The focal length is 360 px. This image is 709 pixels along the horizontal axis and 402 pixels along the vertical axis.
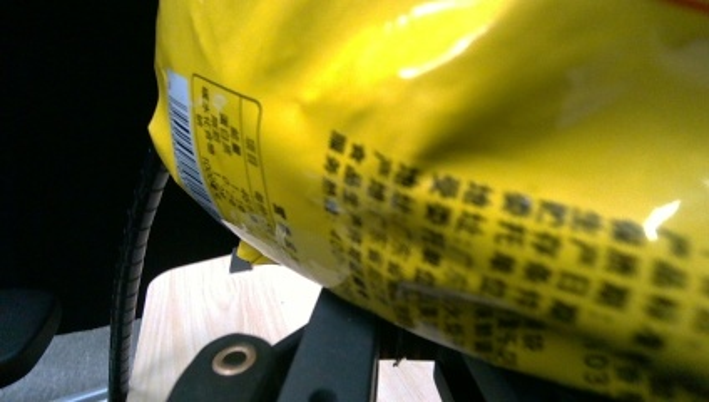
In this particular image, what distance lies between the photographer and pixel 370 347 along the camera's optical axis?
0.210ft

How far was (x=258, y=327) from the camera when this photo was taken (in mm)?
276

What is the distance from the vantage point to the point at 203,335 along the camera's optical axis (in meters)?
0.271

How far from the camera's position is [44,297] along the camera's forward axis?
0.257 meters

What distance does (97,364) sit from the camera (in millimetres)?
1081

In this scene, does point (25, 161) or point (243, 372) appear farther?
point (25, 161)

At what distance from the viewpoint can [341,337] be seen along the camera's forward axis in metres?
0.066

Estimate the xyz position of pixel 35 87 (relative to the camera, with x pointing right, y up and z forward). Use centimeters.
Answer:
(-39.5, 14.2, 44.8)

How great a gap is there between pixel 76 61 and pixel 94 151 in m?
0.120

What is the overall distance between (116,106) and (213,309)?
1.150 ft

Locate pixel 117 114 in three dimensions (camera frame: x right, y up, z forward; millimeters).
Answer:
(-321, 119, 491)

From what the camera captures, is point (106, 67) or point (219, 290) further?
point (106, 67)

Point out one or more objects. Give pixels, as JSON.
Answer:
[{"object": "printed bag", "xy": [467, 183]}]

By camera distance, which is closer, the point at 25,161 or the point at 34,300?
the point at 34,300

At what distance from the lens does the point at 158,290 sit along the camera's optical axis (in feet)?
1.074

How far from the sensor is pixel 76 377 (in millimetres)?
1043

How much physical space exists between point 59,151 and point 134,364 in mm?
390
